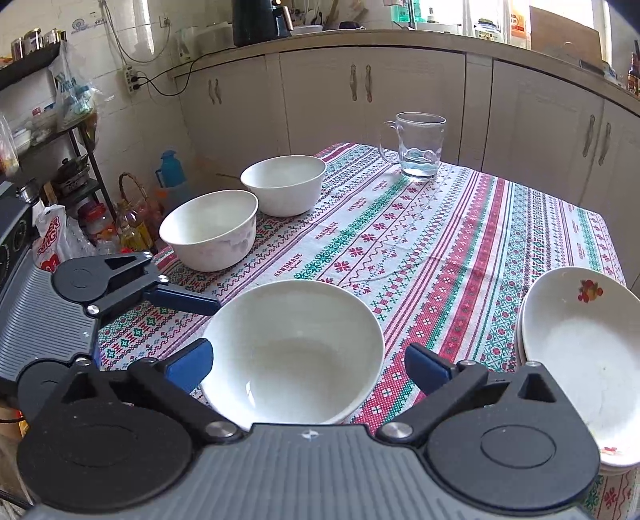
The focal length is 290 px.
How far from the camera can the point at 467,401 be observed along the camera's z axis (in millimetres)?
69

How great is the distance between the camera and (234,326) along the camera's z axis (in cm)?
16.8

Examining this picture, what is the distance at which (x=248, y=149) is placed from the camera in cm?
145.0

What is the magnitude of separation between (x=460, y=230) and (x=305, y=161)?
0.230 metres

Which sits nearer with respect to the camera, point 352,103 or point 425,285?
point 425,285

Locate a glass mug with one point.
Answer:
[418, 146]

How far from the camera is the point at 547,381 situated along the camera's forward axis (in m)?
0.068

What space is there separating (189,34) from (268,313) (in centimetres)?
183.6

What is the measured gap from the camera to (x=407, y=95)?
33.22 inches

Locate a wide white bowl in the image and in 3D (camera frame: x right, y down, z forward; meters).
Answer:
(294,352), at (-0.009, 0.045, 0.168)

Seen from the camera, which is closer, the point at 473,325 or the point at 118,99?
the point at 473,325

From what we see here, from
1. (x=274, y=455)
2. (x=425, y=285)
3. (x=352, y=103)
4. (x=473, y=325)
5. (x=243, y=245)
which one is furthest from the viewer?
(x=352, y=103)

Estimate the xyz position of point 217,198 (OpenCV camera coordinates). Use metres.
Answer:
(-0.113, -0.092, 0.342)

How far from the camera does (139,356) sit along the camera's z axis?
0.228 m

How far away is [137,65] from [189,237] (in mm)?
1644

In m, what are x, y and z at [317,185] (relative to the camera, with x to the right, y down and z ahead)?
(0.008, -0.107, 0.347)

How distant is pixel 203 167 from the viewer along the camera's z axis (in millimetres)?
1641

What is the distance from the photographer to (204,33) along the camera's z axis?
114.3 centimetres

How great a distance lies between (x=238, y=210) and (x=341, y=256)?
13.1 centimetres
